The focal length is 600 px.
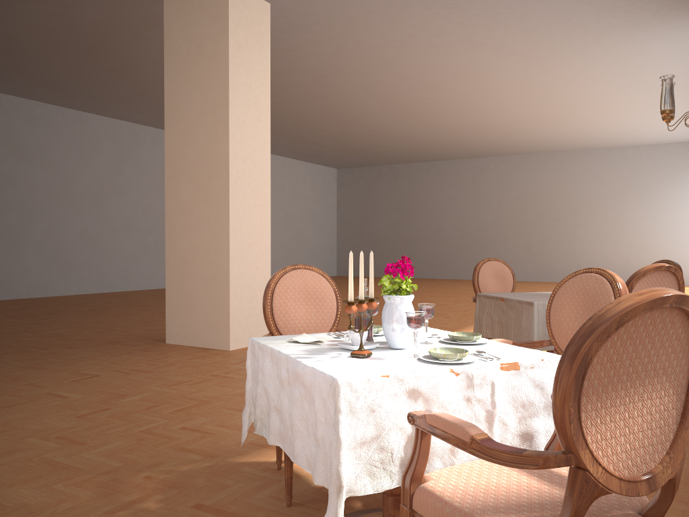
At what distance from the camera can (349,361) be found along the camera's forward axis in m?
1.73

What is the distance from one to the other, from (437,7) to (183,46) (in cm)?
322

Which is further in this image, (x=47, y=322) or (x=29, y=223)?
(x=29, y=223)

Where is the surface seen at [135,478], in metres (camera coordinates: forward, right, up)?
(2.61, -0.91, -0.93)

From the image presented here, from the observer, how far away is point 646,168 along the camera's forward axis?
55.9 feet

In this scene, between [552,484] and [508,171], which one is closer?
[552,484]

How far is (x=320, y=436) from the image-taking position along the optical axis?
1.59m

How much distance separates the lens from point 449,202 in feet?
65.9

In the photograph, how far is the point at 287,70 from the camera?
32.8 feet

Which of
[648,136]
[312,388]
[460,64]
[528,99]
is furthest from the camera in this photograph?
[648,136]

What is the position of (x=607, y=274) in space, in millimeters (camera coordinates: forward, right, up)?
(2352, 1036, -34)

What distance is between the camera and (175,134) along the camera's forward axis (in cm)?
620

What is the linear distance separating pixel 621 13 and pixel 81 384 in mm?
7504

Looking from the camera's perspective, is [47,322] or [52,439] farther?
[47,322]

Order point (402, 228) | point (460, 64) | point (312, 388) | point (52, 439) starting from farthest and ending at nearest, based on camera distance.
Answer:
point (402, 228) > point (460, 64) > point (52, 439) > point (312, 388)

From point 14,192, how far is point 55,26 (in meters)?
4.88

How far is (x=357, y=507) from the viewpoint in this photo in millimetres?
2316

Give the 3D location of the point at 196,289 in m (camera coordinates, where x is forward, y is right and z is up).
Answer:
(6.11, -1.52, -0.25)

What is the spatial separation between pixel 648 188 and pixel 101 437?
1737 centimetres

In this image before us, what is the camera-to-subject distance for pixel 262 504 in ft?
7.70

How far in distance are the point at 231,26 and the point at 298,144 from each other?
1131cm

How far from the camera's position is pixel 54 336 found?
679cm

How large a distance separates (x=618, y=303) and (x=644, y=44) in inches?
360
